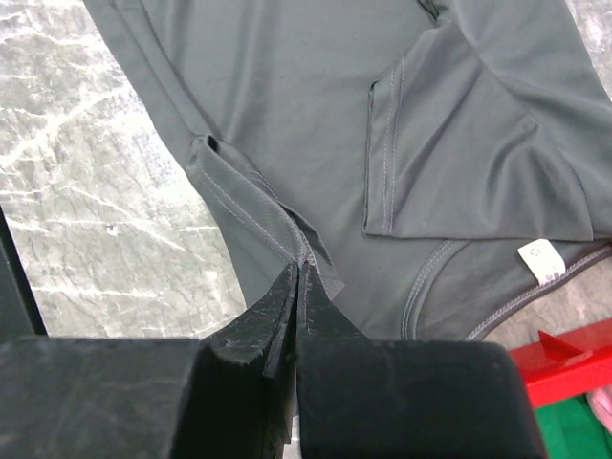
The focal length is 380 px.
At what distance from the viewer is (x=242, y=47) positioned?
26.7 cm

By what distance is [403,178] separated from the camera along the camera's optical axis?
261 mm

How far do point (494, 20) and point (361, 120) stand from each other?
115 mm

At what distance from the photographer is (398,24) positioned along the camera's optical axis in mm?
265

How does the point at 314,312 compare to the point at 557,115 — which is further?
the point at 557,115

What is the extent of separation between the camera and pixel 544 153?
0.813 feet

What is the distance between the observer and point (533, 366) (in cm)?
22.1

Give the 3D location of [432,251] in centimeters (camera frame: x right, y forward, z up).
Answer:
(8.5, 26.9, -1.7)

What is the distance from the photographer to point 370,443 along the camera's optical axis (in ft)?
0.09

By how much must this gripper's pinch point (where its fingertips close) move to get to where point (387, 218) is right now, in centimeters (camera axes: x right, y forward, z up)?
(5.6, 10.9, 2.5)

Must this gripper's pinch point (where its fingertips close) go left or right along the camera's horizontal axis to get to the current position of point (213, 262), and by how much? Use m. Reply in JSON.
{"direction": "left", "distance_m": 0.067}

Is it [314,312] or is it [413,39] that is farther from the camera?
[413,39]

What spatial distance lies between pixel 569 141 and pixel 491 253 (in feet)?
0.30

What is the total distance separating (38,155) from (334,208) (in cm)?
21.9

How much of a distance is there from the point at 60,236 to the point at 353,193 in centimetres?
21.6

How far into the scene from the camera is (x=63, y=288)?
0.27 m

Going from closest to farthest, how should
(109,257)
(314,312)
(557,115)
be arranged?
1. (314,312)
2. (557,115)
3. (109,257)

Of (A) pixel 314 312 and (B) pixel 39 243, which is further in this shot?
(B) pixel 39 243

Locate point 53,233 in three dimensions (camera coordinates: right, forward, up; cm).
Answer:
(-19.1, 27.3, -0.5)

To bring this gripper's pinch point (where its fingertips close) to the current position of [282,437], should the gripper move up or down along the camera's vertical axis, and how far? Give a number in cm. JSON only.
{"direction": "down", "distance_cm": 2.3}

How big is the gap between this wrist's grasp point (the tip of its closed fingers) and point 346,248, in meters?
0.12

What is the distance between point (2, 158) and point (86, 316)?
13.1cm

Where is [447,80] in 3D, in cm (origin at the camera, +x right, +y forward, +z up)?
(9.1, 25.3, 10.0)

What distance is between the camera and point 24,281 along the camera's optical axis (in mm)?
274

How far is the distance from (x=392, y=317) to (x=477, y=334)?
62 millimetres

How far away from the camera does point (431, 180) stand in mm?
266

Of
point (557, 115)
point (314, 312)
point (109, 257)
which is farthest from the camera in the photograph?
point (109, 257)
